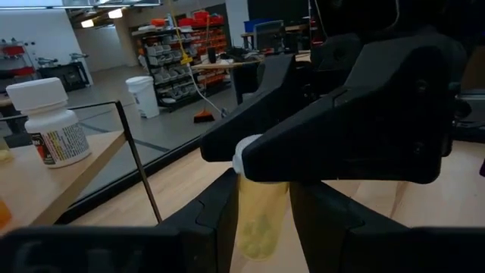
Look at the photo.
I can touch the white cap at 39,93 with my fingertips by moving 154 mm to the left, 27 mm up and 74 mm forward.
